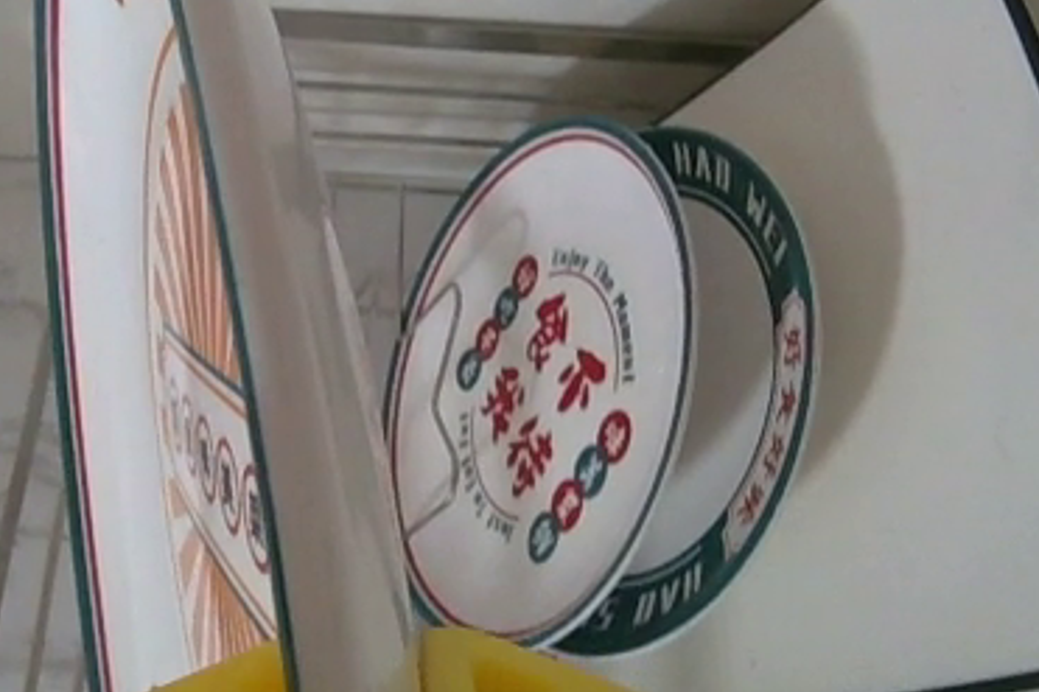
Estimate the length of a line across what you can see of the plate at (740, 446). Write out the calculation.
Physical span ~ 14.7 cm
Opposite edges: (668, 638), (747, 154)
Span in pixels = sqrt((747 - 668)**2 + (638 - 154)**2) = 490 px
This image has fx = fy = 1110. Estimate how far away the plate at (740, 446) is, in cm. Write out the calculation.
Distance from the camera = focal length * physical span / span in pixels = 1110 * 14.7 / 490 = 33.3 cm
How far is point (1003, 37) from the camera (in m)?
0.298
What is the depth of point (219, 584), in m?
0.163
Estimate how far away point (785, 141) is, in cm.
36.6
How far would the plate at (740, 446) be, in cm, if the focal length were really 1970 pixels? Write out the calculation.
Distance from the camera = focal length * physical span / span in pixels = 1970 * 14.7 / 490 = 59.1 cm
